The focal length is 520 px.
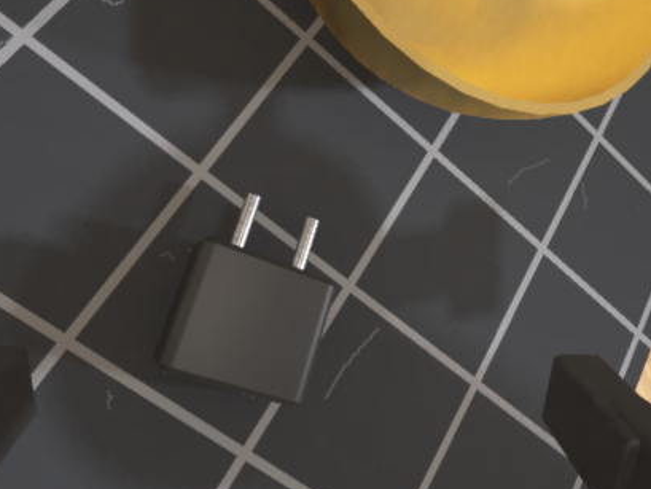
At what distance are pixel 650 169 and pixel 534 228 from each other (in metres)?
0.074

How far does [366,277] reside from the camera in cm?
17.2

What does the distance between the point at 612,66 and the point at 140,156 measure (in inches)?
5.87

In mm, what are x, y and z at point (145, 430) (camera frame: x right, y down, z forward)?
(-49, 51, 143)

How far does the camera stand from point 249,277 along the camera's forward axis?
0.445 feet

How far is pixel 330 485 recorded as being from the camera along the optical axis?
0.161 meters

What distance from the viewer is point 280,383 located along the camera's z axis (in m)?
0.136

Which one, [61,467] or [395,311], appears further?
[395,311]

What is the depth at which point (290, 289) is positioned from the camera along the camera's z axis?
0.458ft

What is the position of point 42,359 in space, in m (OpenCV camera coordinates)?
(-0.074, 0.030, 0.135)

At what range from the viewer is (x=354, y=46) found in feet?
0.452

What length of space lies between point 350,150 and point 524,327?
93 mm

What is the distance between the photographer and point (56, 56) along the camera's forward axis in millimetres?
143

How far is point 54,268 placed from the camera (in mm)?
138

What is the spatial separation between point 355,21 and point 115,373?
112 millimetres
